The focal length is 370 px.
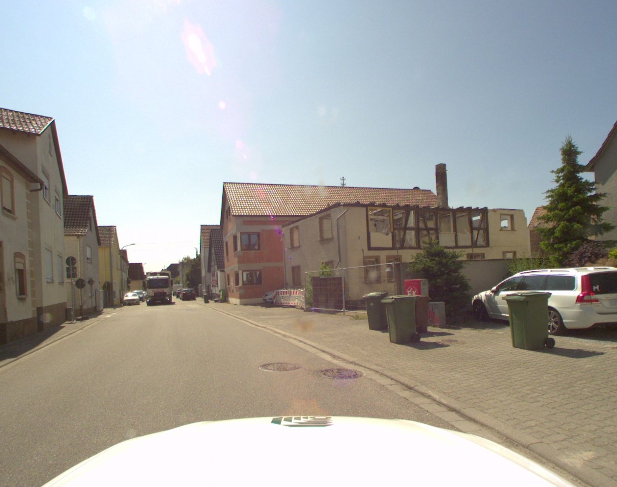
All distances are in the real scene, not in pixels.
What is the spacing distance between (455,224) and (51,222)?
2390 cm

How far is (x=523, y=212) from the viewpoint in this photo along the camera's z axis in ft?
81.8

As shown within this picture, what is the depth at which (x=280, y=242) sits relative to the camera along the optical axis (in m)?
30.2

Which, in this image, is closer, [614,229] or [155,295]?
[614,229]

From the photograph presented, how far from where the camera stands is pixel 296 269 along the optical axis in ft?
84.3

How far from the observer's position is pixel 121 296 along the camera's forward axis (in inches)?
1939

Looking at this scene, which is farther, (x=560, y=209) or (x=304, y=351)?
(x=560, y=209)

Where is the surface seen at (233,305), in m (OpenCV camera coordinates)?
(-6.05, 4.95, 28.98)

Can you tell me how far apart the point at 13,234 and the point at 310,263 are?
1433 centimetres

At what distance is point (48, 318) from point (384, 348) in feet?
51.3

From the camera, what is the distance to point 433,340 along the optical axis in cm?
819

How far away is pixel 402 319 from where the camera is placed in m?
8.41

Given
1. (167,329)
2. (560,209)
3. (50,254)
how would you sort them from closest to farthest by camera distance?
(167,329)
(560,209)
(50,254)

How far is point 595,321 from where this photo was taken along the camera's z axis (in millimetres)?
7651

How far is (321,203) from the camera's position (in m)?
33.4

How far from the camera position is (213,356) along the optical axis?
746 centimetres

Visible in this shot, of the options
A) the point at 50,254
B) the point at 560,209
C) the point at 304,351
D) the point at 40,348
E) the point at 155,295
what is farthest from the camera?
the point at 155,295

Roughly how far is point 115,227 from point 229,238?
1967cm

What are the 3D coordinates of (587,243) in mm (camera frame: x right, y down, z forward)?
(9646, 30, 13159)

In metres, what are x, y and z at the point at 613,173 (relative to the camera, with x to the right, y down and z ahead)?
(11.16, -2.46, 14.18)

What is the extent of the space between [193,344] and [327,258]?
1211cm

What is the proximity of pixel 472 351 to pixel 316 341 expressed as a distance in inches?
149

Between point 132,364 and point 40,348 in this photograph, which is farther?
point 40,348
